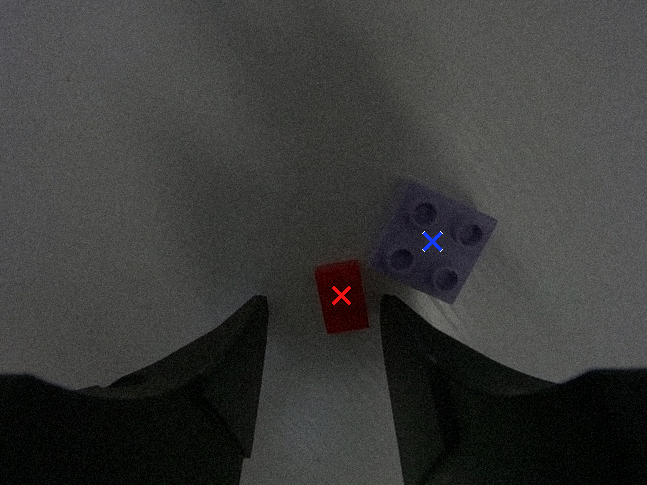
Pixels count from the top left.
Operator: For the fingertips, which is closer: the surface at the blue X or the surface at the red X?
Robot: Between the surface at the blue X and the surface at the red X, the end effector is closest to the surface at the red X.
